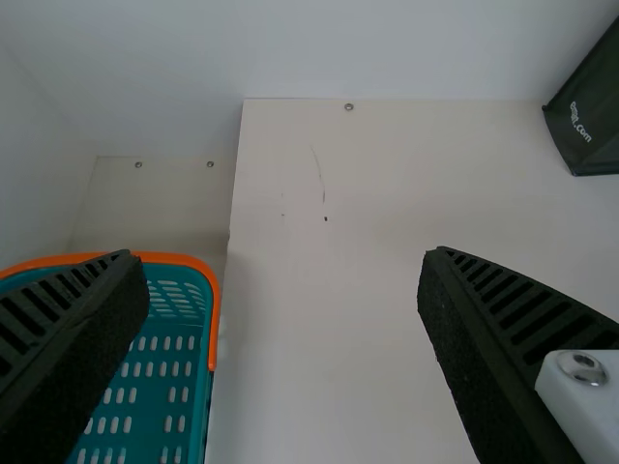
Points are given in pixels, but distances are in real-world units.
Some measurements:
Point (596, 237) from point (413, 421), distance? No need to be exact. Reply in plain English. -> Just about 0.35 meters.
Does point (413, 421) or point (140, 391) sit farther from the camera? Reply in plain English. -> point (140, 391)
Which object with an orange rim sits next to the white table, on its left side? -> a teal plastic basket
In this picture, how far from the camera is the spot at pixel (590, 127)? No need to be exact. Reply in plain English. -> Depth: 0.50 meters.
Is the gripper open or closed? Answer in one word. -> open
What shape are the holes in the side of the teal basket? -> small rounded rectangles
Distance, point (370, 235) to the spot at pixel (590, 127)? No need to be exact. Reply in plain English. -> Roughly 0.33 meters in a straight line.
